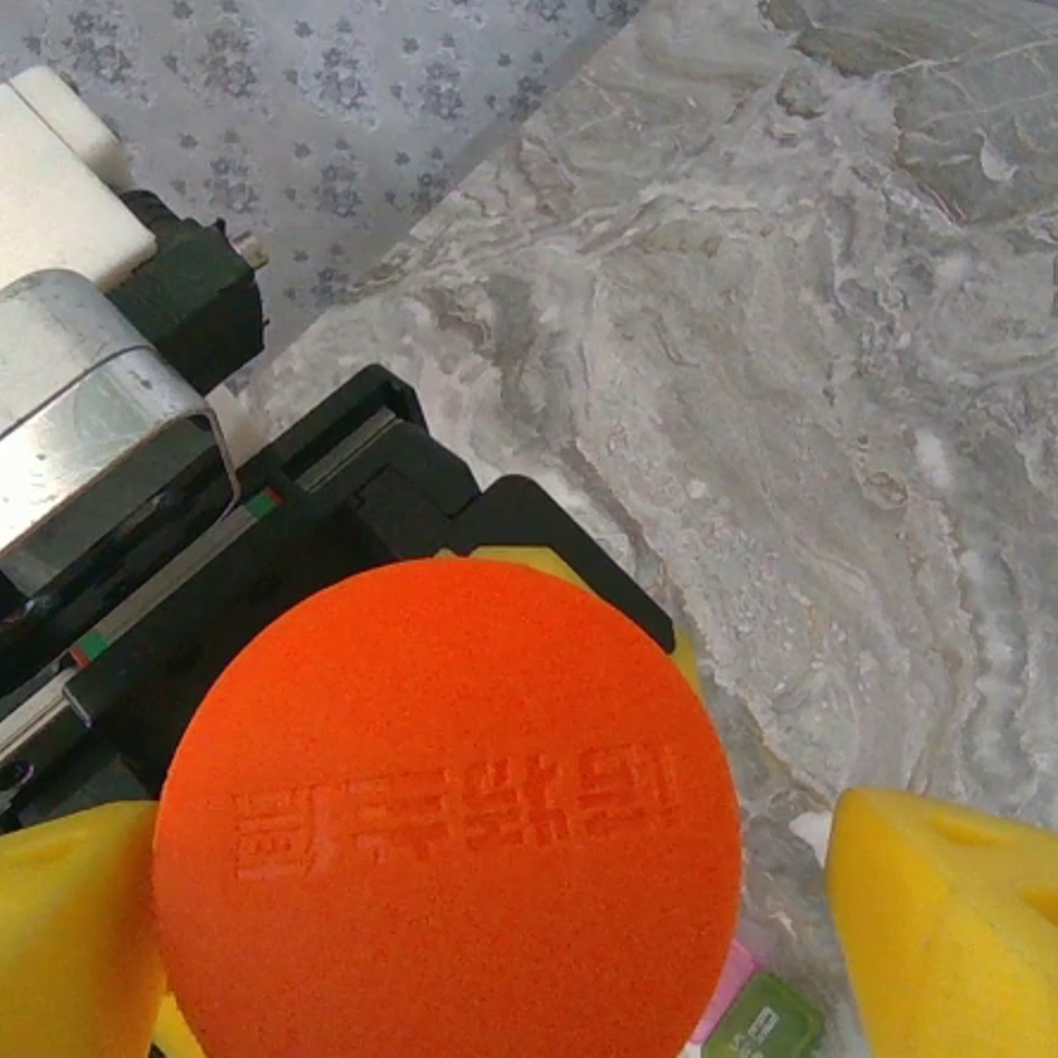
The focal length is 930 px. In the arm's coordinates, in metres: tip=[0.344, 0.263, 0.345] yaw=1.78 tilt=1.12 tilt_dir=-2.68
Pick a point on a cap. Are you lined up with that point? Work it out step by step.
Cap: pixel (446, 808)
Going straight down, the gripper lands at: (504, 839)
Gap right in the picture ≈ 0.005 m (measured parallel to the ground, though from here the point appears left of the landing spot)
Gap up in the picture ≈ -0.002 m
Picture right, in the arm's axes = (cos(yaw), sin(yaw)) = (cos(1.78), sin(1.78)) = (-0.208, 0.978)
Picture up, in the arm's axes = (-sin(yaw), cos(yaw)) = (-0.978, -0.208)
Move = gap right * picture right + gap up * picture up = 0.005 * (-0.208, 0.978) + (-0.002) * (-0.978, -0.208) = (0.001, 0.005) m
Goal = tip + move = (0.344, 0.263) + (0.001, 0.005) = (0.345, 0.268) m
Length of the move = sqrt(0.001^2 + 0.005^2) = 0.005 m
Lined up (within 0.02 m)? 0.005 < 0.02, so yes
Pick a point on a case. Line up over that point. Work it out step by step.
Case: pixel (758, 1004)
Going straight down, the gripper lands at: (504, 839)
Gap right in the picture ≈ -0.051 m (measured parallel to the ground, though from here the point appears right of the landing spot)
Gap up in the picture ≈ 0.015 m (measured parallel to the ground, though from here the point appears below the landing spot)
Picture right, in the arm's axes = (cos(yaw), sin(yaw)) = (cos(1.78), sin(1.78)) = (-0.208, 0.978)
Picture up, in the arm's axes = (-sin(yaw), cos(yaw)) = (-0.978, -0.208)
Move = gap right * picture right + gap up * picture up = -0.051 * (-0.208, 0.978) + 0.015 * (-0.978, -0.208) = (-0.004, -0.053) m
Goal = tip + move = (0.344, 0.263) + (-0.004, -0.053) = (0.340, 0.210) m
Length of the move = sqrt((-0.004)^2 + (-0.053)^2) = 0.053 m
Lined up before the move (within 0.02 m)? 0.053 >= 0.02, so no
